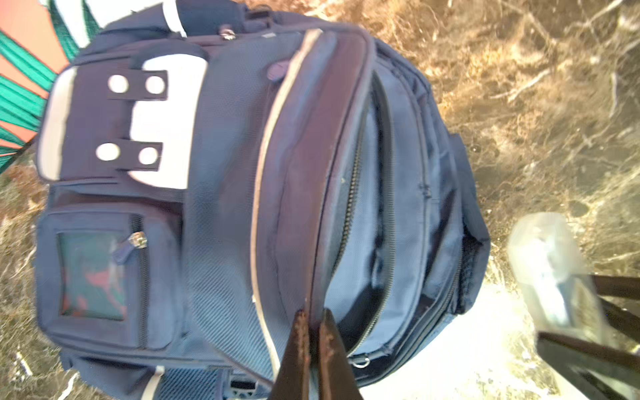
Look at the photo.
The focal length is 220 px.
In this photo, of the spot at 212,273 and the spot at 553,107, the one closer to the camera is the spot at 212,273.
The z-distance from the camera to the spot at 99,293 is 21.0 cm.
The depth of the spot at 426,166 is 18.6 cm.
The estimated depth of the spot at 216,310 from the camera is 14.6 cm.
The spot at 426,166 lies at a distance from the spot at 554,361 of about 12.9 cm.
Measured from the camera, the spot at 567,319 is 11.3 cm away.
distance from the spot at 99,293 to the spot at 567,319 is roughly 34.5 cm
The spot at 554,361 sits 11.9 cm from the camera.
